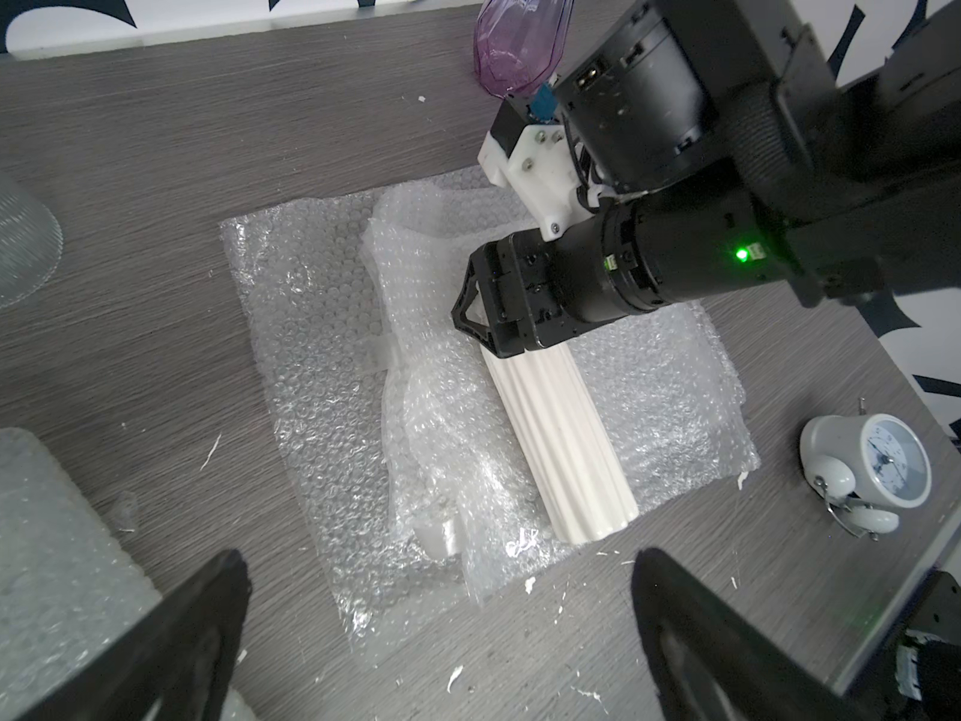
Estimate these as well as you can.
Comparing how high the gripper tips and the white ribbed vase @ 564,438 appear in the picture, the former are lower.
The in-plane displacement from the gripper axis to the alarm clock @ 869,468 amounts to 15 inches right and 6 inches down.
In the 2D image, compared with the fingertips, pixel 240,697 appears lower.
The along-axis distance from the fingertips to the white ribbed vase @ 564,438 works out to 6 inches.
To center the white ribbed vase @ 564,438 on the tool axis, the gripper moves 3 inches right and 3 inches down.
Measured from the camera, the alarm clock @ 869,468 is 13 inches away.
